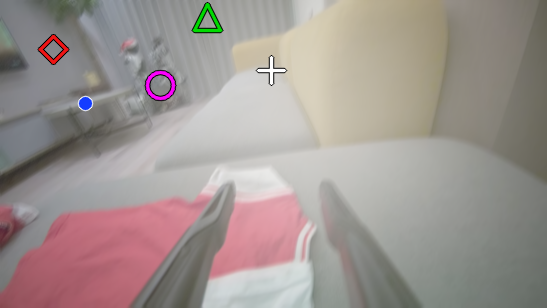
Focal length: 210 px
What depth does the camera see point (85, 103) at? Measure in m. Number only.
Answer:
1.77
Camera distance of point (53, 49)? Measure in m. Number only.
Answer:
2.43
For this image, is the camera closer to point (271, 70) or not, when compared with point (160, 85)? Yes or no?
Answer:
yes
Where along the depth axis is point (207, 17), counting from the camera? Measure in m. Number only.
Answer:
3.21
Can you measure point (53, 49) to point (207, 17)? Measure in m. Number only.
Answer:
2.06
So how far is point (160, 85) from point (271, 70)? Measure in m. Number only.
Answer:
1.93
